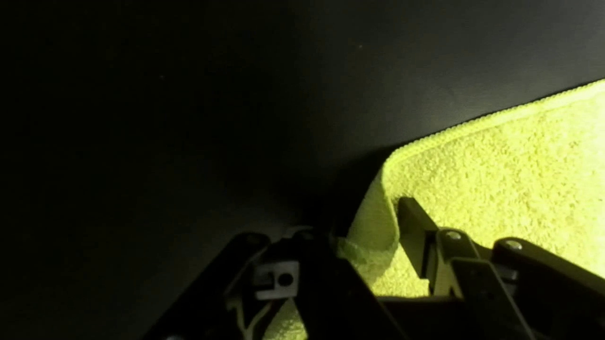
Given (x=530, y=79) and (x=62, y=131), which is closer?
(x=62, y=131)

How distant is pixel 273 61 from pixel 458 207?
0.12 m

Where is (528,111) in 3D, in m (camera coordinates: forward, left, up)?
(0.172, -0.111, 0.030)

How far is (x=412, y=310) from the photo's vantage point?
9.1 centimetres

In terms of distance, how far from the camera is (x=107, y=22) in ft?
0.47

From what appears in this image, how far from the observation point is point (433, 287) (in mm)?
135

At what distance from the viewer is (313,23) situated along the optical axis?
15.4cm

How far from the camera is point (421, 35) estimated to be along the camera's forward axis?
16.1 cm

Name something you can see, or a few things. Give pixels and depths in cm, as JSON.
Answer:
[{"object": "towel", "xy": [496, 189], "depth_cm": 17.7}]

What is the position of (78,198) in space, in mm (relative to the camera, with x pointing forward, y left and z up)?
(157, 102, -12)

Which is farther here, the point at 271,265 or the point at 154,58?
the point at 154,58

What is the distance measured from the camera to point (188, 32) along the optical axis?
0.15 meters

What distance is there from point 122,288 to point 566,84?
242mm

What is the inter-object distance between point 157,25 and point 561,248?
231 millimetres

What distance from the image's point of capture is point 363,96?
16.3 cm

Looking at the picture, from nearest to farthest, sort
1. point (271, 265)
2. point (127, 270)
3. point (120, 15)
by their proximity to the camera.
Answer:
1. point (271, 265)
2. point (120, 15)
3. point (127, 270)

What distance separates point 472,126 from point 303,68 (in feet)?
0.29

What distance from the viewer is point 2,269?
159mm
